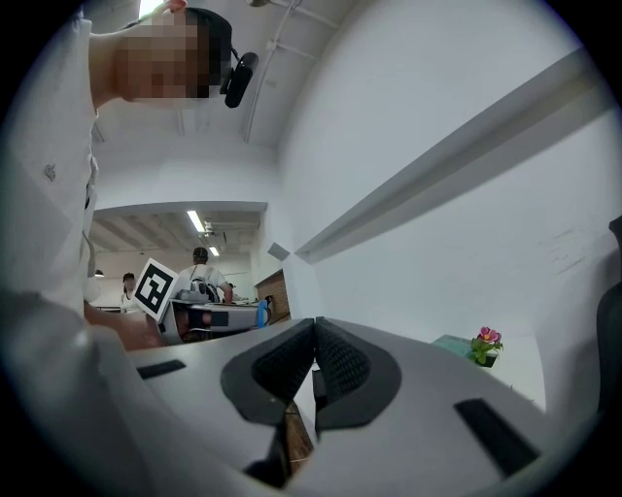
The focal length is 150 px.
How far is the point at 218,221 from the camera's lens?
3217 millimetres

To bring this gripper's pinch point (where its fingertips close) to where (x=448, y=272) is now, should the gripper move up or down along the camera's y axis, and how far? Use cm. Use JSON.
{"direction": "down", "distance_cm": 4.7}

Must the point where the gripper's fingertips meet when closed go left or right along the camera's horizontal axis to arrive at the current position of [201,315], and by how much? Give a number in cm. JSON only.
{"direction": "left", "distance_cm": 16.7}

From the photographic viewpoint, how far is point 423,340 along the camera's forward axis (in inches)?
20.71

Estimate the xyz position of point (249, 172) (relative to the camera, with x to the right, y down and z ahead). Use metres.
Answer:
(-0.781, -0.905, 1.584)

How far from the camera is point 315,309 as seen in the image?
1325mm

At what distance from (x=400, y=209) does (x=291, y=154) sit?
1.253 m

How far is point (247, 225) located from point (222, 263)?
2742 millimetres

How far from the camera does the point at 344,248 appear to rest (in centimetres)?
99.6

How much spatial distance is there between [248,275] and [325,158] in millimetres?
5429

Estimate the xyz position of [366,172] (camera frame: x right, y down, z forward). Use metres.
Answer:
(0.238, -0.335, 0.596)

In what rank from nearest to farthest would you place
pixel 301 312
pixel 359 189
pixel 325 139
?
pixel 359 189 → pixel 325 139 → pixel 301 312

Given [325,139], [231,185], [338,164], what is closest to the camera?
[338,164]

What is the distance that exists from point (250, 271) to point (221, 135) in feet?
15.535

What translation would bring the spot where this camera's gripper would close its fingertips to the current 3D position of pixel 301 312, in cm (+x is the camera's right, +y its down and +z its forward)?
(-10.3, 54.7, 117.4)

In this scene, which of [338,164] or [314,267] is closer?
[338,164]

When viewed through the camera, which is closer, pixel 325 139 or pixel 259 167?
pixel 325 139

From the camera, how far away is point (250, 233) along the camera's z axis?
14.687ft

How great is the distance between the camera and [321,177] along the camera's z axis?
0.919 meters

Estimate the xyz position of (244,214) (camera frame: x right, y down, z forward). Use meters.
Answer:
(-1.724, -0.819, 3.410)

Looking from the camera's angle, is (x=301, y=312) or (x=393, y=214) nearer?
(x=393, y=214)

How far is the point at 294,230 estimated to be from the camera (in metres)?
1.350

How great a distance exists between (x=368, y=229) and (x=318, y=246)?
1.848ft

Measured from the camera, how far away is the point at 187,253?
4669 mm

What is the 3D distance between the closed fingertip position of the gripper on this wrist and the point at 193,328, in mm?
211

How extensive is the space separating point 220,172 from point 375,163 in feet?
5.615

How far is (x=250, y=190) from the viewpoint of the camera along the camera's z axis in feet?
5.032
